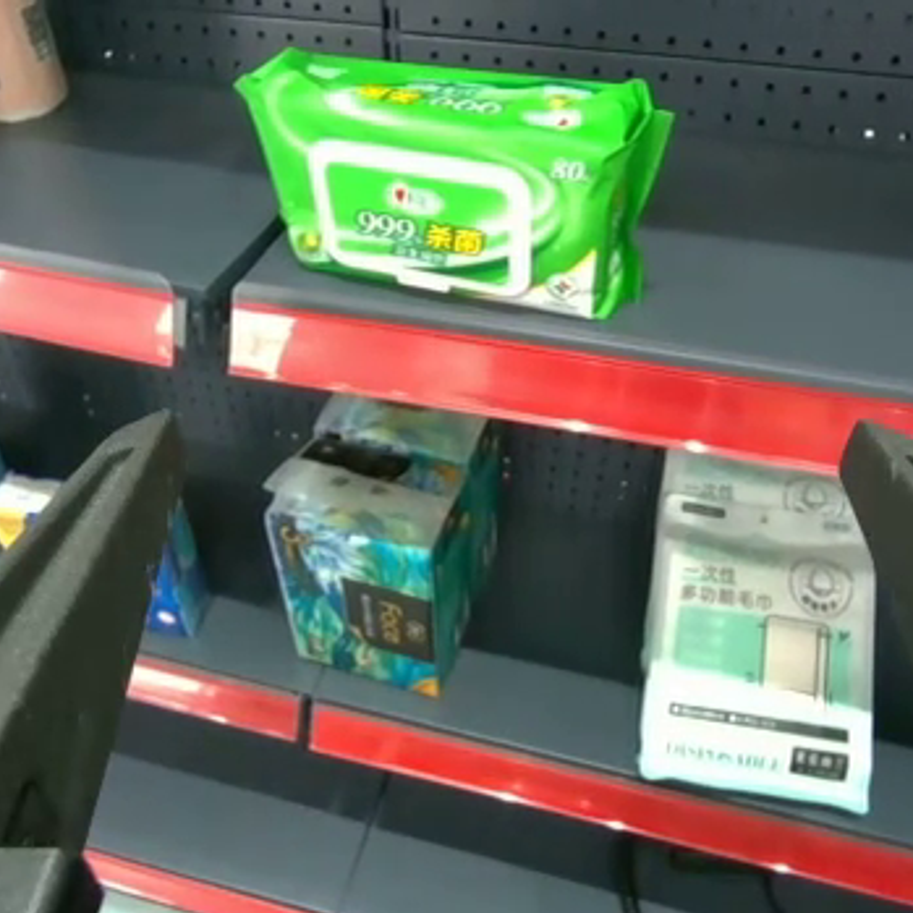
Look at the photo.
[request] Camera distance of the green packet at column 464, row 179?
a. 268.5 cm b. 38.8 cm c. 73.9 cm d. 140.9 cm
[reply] b. 38.8 cm
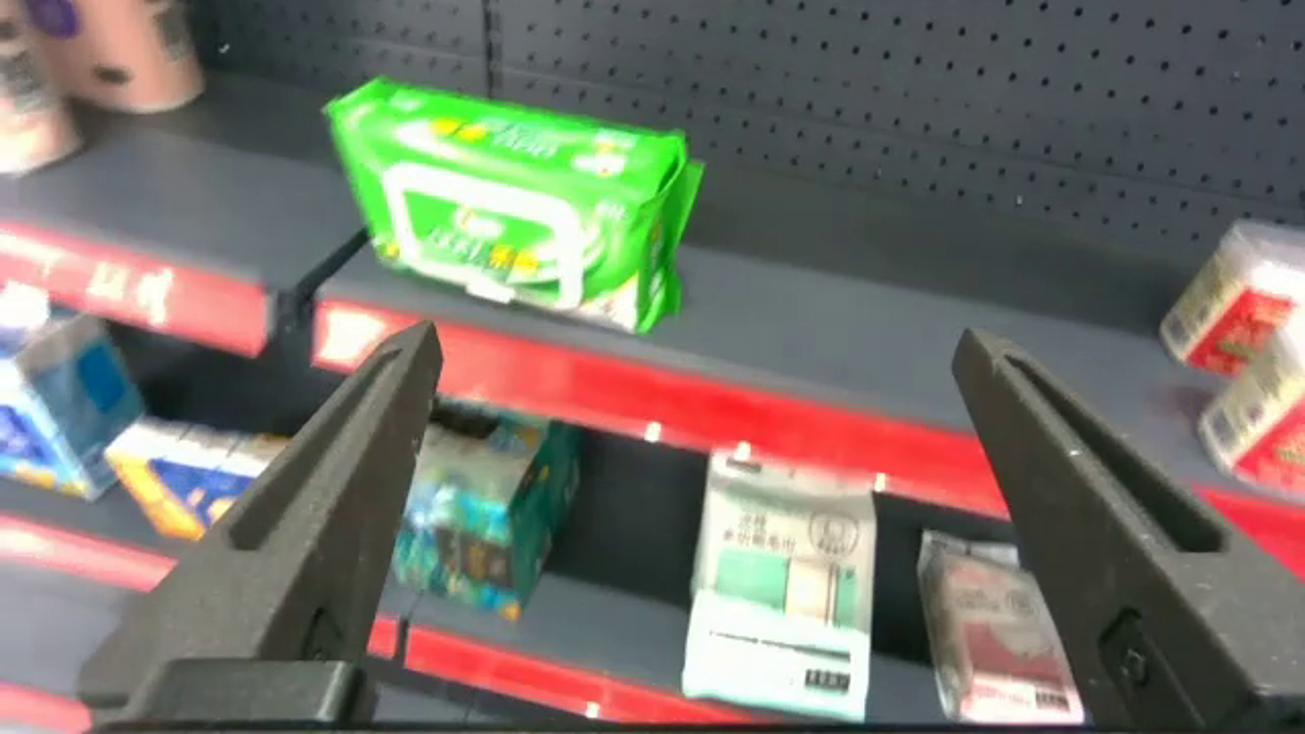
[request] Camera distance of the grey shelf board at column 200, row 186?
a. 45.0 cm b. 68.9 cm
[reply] a. 45.0 cm
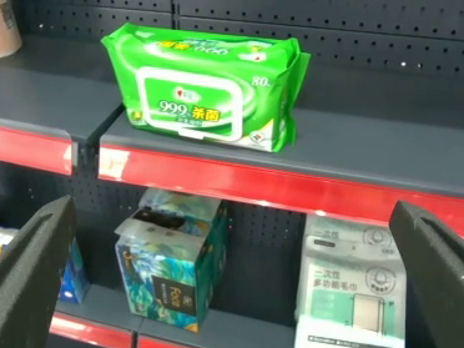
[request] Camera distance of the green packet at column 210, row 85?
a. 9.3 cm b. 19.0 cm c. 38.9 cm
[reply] c. 38.9 cm
